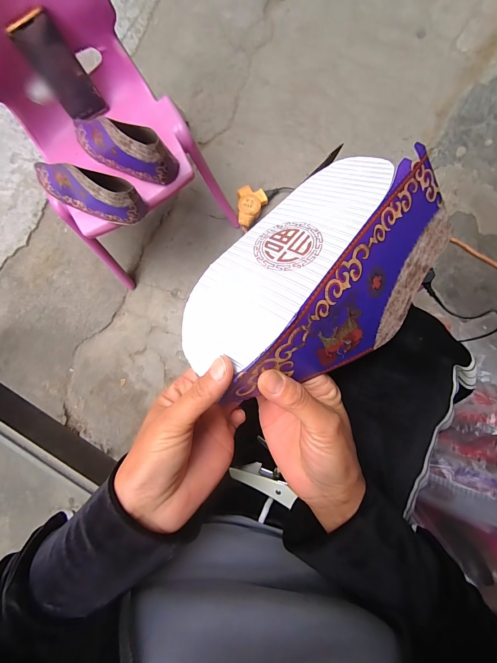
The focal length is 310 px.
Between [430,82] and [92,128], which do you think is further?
[430,82]

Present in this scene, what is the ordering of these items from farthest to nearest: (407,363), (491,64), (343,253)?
(491,64)
(407,363)
(343,253)

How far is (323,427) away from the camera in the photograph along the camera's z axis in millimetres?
218

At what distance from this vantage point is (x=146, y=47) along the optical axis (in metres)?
0.785

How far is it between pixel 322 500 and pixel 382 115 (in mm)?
867

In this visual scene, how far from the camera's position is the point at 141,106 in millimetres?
586

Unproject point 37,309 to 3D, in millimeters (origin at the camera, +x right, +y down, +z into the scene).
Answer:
(-582, -61, 861)

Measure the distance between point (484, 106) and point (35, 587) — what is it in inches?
43.22

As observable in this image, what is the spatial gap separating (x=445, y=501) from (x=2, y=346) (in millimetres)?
1113

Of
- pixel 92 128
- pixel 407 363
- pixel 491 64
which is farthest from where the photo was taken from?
pixel 491 64

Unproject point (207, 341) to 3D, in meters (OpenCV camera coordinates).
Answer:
(-0.029, 0.007, 0.220)

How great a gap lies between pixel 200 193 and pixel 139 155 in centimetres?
29.6

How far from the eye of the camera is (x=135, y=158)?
1.735 ft

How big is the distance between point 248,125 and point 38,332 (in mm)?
786

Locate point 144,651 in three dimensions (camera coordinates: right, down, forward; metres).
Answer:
(-0.060, 0.187, 0.182)

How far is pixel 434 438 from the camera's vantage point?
1.039 ft

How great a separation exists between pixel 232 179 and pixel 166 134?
26.2 cm

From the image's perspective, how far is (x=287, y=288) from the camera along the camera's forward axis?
0.688 ft

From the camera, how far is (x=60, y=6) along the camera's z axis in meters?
0.475

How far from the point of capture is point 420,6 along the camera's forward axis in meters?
0.738

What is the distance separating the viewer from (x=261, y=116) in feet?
2.600

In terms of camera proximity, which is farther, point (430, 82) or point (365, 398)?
point (430, 82)

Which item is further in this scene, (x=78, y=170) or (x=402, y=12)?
(x=402, y=12)
